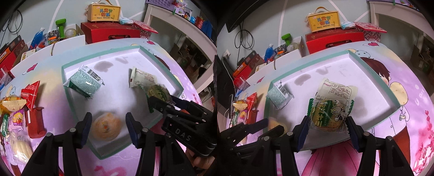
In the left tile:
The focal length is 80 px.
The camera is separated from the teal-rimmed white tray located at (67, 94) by 16.1cm.
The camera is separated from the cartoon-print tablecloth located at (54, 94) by 17.6cm.
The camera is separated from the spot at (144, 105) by 18.0cm.
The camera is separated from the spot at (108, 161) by 11.9cm.
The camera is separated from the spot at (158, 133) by 14.9cm.
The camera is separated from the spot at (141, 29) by 43.3cm.
